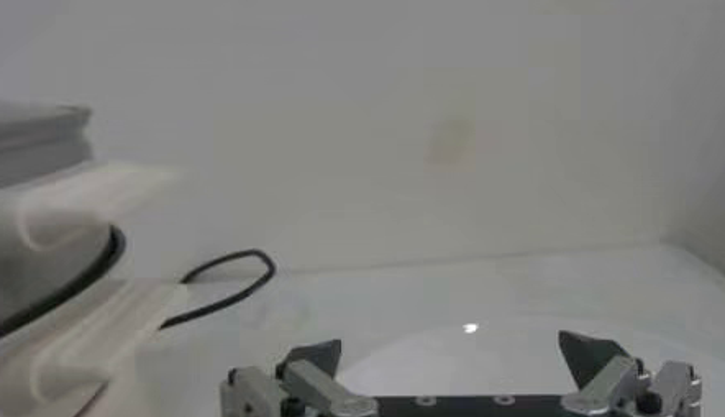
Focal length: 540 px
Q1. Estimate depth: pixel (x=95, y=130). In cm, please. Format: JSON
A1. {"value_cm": 60.3}

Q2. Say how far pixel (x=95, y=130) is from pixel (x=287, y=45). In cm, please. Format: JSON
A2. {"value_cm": 22.2}

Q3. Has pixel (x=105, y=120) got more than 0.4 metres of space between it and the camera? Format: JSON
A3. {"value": true}

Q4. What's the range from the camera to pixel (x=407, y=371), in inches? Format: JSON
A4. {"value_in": 15.5}

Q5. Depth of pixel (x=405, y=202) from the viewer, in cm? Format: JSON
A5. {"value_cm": 61.8}

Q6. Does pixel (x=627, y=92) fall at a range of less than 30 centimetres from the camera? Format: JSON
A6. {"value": false}

